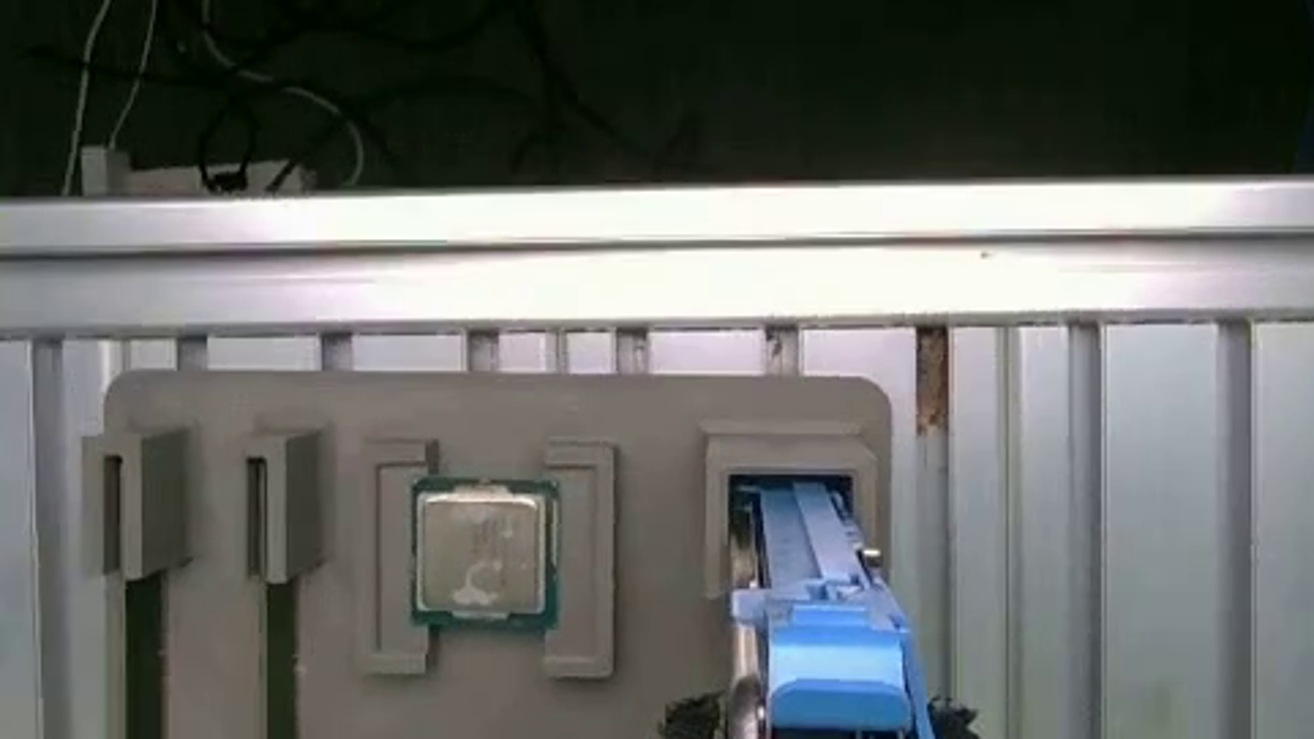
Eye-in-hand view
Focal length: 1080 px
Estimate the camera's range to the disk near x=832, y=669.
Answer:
About 13.6 cm
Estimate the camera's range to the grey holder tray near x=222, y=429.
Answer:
About 27.7 cm
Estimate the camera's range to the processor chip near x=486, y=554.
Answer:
About 26.7 cm
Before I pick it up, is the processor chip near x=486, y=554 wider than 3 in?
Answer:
No
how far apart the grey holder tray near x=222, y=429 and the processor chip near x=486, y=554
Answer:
About 7.7 cm
